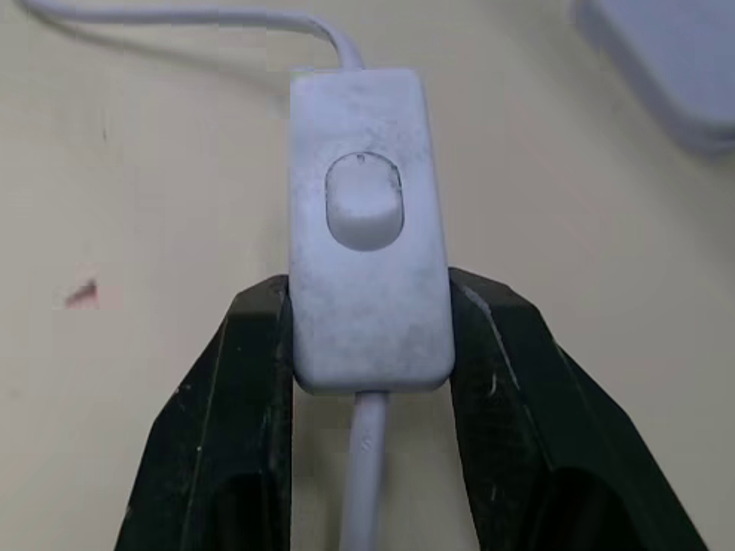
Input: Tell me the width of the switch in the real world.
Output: Close to 0.4 inches.
